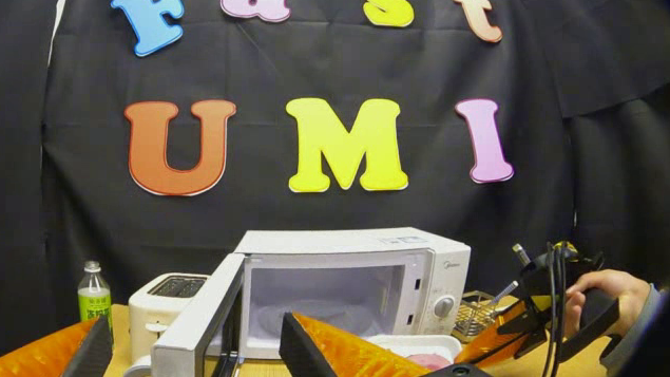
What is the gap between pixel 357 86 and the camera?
3.133ft

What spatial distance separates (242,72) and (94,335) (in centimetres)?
92.6

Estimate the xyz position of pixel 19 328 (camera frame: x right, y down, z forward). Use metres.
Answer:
(-0.788, 0.473, 0.537)

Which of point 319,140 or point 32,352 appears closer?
point 32,352

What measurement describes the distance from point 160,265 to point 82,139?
0.465m

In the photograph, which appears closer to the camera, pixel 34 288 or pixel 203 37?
pixel 34 288

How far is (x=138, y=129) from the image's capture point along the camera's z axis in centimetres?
79.2

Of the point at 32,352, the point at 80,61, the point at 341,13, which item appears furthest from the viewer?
the point at 341,13

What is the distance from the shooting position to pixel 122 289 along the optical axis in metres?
0.757

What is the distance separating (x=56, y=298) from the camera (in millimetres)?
688

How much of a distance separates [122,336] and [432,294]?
58.3cm

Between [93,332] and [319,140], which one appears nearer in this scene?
[93,332]

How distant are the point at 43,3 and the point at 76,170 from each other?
658 millimetres

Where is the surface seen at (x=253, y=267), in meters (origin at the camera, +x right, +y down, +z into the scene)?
(-0.114, 0.134, 0.479)

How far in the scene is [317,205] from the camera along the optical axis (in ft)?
3.000

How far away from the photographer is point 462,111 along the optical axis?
987 millimetres

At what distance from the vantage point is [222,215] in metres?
0.843

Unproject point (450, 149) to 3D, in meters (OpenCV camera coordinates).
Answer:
(0.353, -0.121, 0.969)

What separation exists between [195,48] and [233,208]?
0.555 m

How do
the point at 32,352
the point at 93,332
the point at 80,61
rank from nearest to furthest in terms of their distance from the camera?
the point at 32,352 → the point at 93,332 → the point at 80,61

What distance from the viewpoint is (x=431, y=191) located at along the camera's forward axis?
3.117 feet

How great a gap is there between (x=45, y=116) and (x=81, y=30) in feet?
1.198

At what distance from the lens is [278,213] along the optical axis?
0.886 metres
